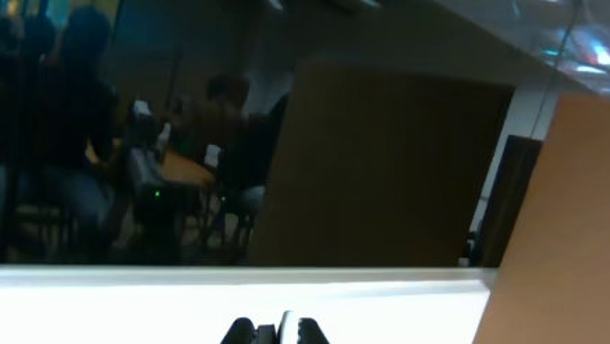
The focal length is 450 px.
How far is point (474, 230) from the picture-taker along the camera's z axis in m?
0.933

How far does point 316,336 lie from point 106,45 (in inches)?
19.57

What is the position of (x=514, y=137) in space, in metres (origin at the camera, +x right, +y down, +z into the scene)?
(0.407, -0.067, 0.912)

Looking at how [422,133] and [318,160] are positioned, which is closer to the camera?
[318,160]

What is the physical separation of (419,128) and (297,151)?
0.245 metres

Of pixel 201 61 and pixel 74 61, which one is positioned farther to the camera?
pixel 201 61

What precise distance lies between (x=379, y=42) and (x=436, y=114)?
184 millimetres

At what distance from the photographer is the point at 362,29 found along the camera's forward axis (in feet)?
2.216

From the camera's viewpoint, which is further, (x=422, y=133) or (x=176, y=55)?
(x=422, y=133)

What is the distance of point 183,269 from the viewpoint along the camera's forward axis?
56.1 cm

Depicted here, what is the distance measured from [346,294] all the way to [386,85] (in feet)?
1.080

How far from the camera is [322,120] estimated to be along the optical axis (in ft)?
2.213

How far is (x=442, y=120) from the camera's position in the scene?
813 millimetres

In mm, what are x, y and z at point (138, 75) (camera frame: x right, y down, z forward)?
(-194, -112, 517)

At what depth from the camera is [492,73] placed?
0.858 metres

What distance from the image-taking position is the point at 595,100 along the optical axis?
0.818 metres

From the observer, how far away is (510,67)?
2.894ft

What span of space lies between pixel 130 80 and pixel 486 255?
77.1 centimetres

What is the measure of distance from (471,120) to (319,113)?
0.340 m

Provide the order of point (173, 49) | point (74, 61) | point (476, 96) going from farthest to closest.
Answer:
1. point (476, 96)
2. point (173, 49)
3. point (74, 61)

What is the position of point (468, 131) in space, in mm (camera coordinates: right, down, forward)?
(301, -74, 861)

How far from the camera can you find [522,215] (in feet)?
2.979

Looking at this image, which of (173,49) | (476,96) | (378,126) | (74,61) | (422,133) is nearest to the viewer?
(74,61)
